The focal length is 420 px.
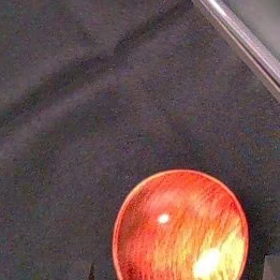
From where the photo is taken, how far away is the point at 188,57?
0.25 metres

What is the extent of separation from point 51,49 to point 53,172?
0.08 m

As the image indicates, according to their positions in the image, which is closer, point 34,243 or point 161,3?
point 34,243

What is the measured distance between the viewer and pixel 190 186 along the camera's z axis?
0.658ft

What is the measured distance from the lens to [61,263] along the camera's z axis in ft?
0.71

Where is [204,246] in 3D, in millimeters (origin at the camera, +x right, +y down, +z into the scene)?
(30, 49, 198)

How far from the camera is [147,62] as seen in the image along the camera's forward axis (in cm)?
24.9

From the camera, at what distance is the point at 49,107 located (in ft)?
0.80

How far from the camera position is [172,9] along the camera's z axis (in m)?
0.26

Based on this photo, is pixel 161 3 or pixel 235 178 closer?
pixel 235 178

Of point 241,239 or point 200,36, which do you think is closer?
point 241,239

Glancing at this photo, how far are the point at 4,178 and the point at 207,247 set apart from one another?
11.3 centimetres

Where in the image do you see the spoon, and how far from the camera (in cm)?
[178, 238], 20.1 cm

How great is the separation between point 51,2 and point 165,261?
6.75 inches

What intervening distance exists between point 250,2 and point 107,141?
118mm

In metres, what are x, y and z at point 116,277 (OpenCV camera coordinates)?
(-0.012, 0.068, 0.213)

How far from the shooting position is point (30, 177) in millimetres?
231

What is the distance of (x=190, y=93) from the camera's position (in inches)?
9.48
